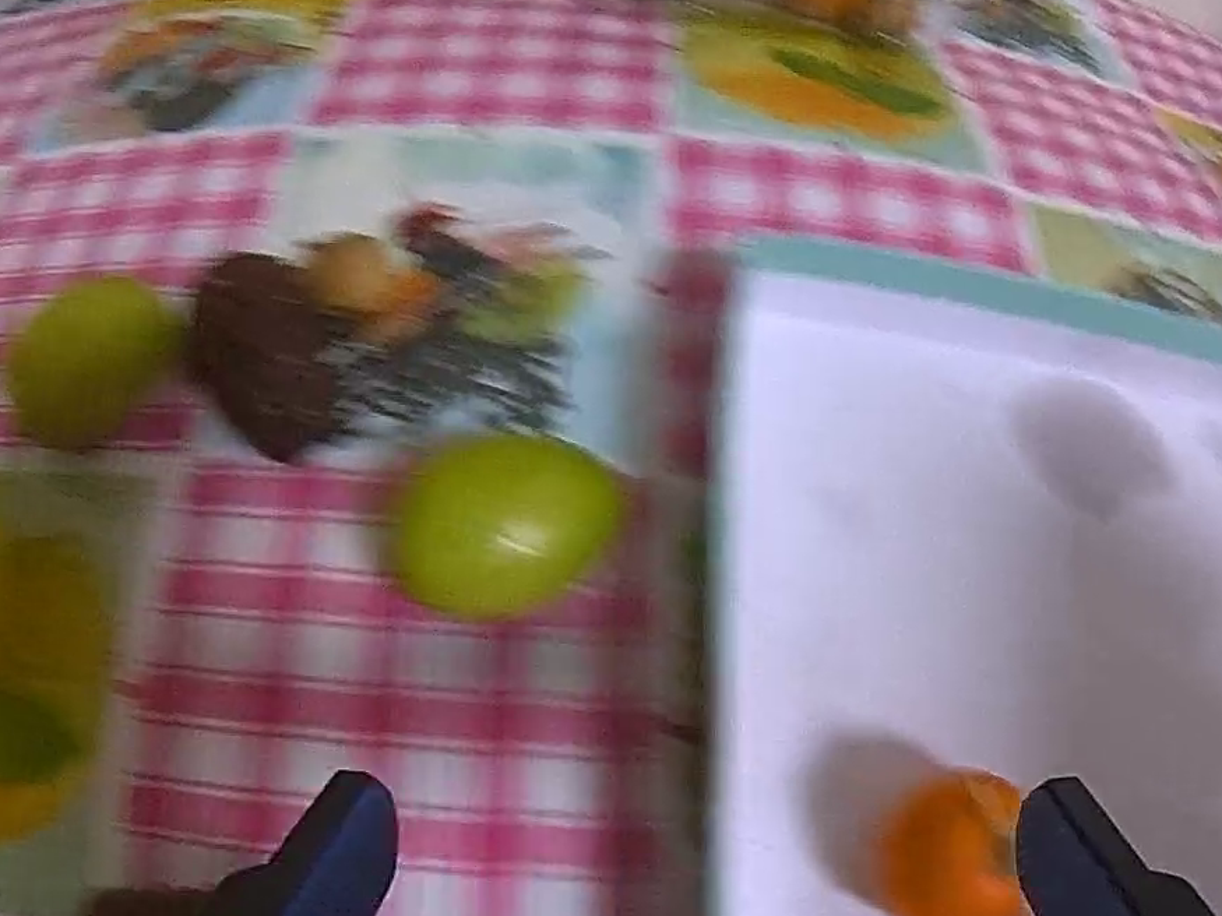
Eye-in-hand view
The green lime at (502, 518) has a width of 48 mm.
In the depth comparison of the orange at (944, 846) and the white tray, the closer one is the orange.
In the real scene, the green lime at (502, 518) and the orange at (944, 846) are separated by 107 mm, point to point.
